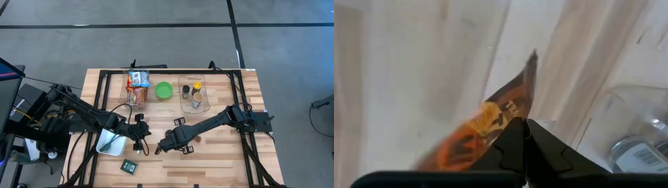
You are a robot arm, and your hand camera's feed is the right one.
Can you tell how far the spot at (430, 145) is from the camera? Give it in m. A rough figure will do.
0.21
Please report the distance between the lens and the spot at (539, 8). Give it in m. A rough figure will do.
0.17
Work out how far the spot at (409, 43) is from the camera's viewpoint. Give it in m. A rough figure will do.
0.16
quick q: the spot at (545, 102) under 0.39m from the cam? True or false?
True.
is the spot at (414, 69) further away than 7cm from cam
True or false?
True.
